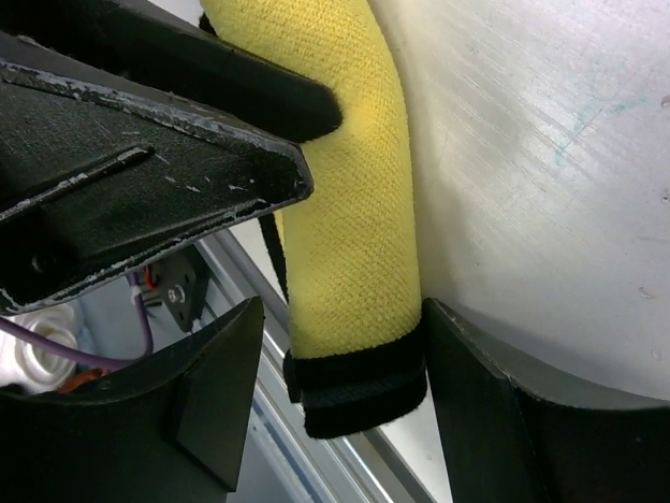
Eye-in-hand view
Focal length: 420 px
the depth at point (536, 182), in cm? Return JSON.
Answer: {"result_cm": 11.3}
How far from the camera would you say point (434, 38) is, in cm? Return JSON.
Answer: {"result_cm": 12.5}
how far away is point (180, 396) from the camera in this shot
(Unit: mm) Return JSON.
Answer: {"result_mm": 76}
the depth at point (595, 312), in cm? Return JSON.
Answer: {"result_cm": 11.0}
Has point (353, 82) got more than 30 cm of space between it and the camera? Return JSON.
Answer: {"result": false}
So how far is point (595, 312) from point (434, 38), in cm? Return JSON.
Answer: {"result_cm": 9.0}
